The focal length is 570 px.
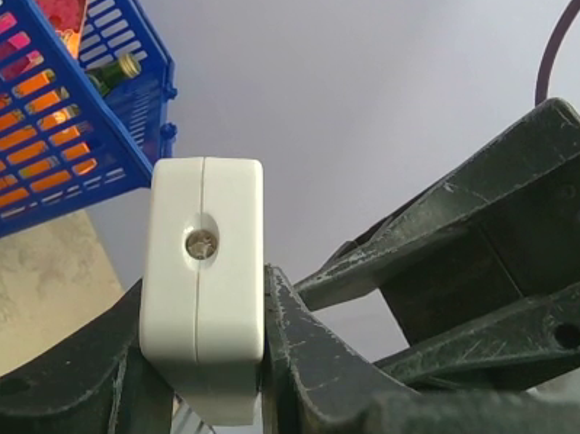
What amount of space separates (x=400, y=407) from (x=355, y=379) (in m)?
0.04

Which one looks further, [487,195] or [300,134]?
[300,134]

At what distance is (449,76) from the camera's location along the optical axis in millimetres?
783

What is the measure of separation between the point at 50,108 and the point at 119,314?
381 mm

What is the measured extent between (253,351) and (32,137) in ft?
1.38

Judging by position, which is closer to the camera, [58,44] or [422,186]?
[58,44]

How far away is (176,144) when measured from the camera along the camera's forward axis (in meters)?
0.82

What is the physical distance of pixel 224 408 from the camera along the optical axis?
0.14 m

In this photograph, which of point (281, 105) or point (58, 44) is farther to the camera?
point (281, 105)

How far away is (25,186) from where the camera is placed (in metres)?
0.47

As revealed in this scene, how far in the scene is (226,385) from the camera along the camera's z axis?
0.367 ft

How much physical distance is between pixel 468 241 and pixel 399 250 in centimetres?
4.3

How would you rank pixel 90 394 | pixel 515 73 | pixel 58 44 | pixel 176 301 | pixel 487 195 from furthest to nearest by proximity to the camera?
pixel 515 73 → pixel 58 44 → pixel 487 195 → pixel 176 301 → pixel 90 394

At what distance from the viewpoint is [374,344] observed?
841mm

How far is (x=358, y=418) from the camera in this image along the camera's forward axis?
1.56 inches

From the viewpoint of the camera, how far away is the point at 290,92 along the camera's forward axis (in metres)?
0.80

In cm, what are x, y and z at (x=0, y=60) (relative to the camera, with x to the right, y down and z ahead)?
(-22.3, -12.1, 41.3)

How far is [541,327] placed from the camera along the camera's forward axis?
0.578ft

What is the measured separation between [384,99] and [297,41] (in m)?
0.15

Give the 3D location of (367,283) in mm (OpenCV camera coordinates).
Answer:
(26, 23, 199)

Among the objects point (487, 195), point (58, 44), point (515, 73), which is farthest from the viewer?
point (515, 73)

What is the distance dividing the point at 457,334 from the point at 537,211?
57mm

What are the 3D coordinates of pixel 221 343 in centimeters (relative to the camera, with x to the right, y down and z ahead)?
(-1.1, 2.0, 9.0)
